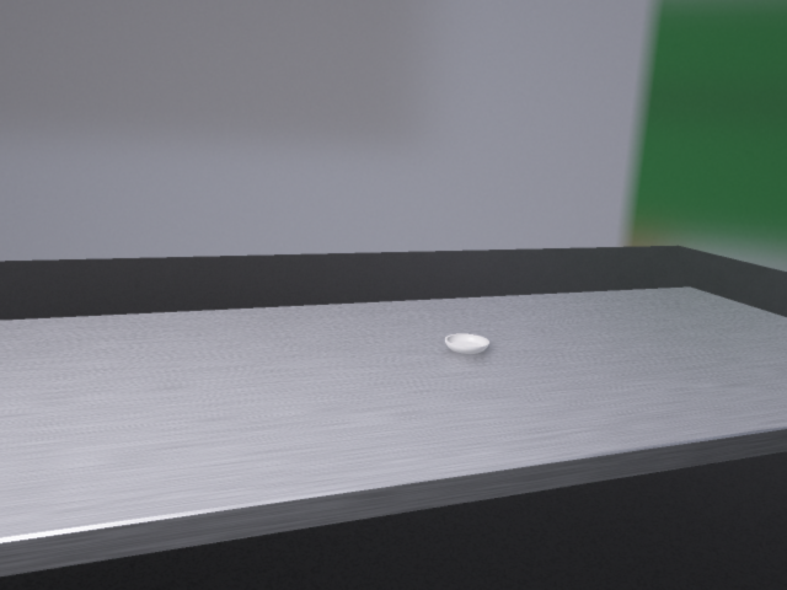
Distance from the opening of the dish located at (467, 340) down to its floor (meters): 0.008
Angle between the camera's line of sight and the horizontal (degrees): 14
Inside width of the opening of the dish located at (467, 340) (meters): 0.053
